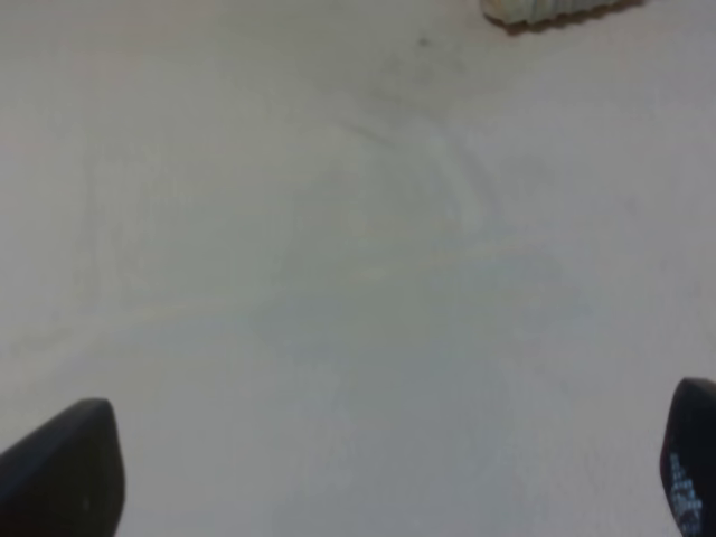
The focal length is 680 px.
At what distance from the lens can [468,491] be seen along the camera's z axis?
0.333m

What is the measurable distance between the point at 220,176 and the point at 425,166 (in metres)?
0.133

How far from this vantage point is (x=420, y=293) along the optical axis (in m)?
0.391

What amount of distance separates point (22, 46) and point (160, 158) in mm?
162

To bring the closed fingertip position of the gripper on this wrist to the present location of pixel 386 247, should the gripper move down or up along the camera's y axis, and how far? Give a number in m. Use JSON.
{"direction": "up", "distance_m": 0.045}

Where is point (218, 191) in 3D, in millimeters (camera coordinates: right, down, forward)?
(-93, -52, 433)

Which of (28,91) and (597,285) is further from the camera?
(28,91)

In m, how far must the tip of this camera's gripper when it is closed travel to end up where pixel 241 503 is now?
0.234

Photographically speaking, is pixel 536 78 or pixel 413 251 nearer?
pixel 413 251

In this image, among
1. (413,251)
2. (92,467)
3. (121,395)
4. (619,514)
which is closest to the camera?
(92,467)

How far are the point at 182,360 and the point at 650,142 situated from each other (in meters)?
0.323

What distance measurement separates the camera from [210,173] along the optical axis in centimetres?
44.1

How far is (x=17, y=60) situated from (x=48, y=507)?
1.607 feet

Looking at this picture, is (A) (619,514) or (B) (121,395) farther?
(B) (121,395)

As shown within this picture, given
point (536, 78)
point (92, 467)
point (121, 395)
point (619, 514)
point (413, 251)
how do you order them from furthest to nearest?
1. point (536, 78)
2. point (413, 251)
3. point (121, 395)
4. point (619, 514)
5. point (92, 467)

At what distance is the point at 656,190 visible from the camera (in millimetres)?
425

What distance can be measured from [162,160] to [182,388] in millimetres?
162

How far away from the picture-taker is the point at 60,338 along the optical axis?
0.382 meters

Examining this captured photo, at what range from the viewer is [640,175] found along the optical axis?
0.431 meters

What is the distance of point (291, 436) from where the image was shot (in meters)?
0.350

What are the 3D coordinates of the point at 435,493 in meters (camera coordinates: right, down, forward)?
(0.035, 0.108, 0.333)

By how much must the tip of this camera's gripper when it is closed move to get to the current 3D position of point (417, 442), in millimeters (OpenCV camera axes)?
(24, 56, 223)

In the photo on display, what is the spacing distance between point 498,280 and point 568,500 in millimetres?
126

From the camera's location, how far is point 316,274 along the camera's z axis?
0.400 m

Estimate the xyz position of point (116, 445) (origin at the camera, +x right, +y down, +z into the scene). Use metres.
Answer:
(-0.045, 0.031, 0.124)

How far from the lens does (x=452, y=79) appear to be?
0.479 metres

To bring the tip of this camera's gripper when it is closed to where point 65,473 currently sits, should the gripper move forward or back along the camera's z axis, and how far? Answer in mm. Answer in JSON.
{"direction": "back", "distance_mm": 21}
